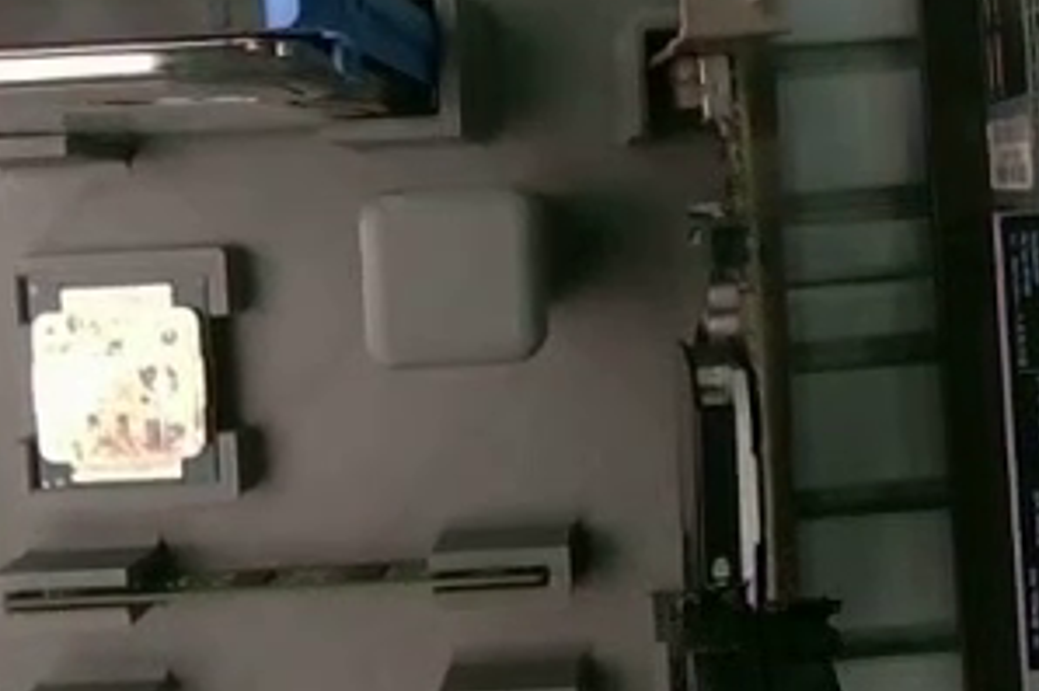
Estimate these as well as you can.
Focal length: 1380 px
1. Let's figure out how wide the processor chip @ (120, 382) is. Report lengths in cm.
Close to 4.4cm.
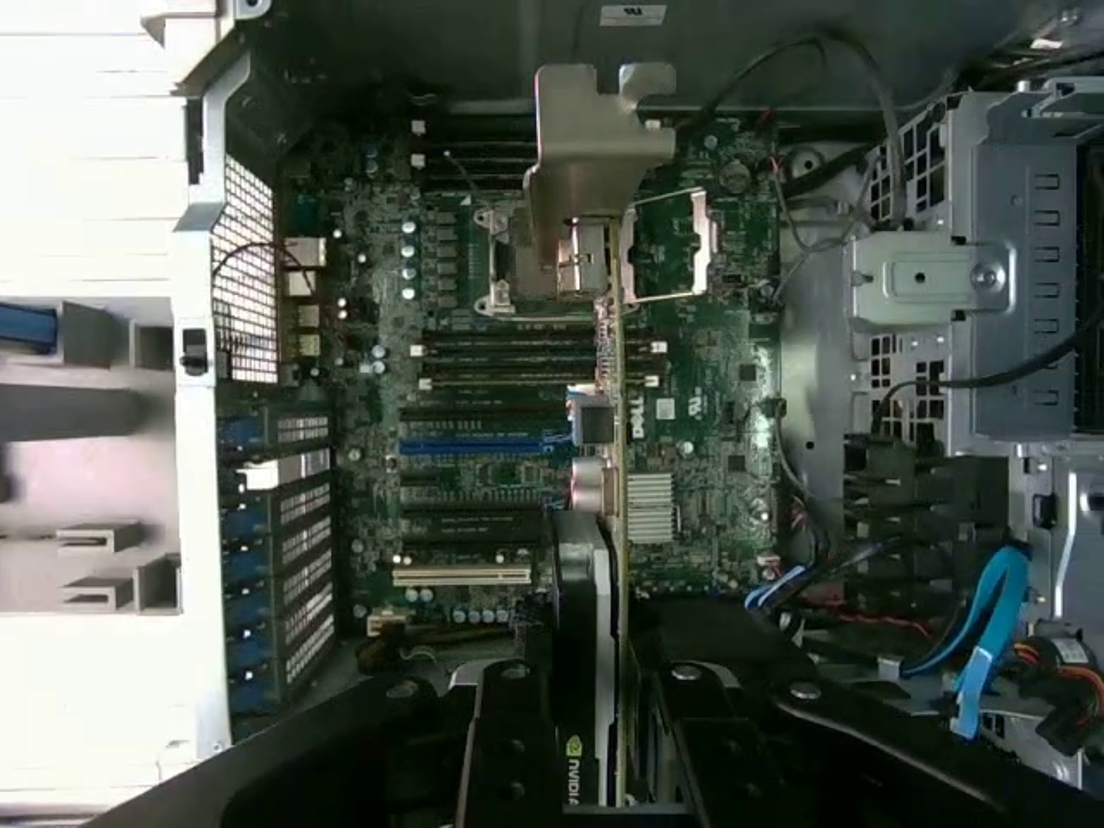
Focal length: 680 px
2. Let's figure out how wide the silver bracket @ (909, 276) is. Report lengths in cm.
Close to 4.8cm.
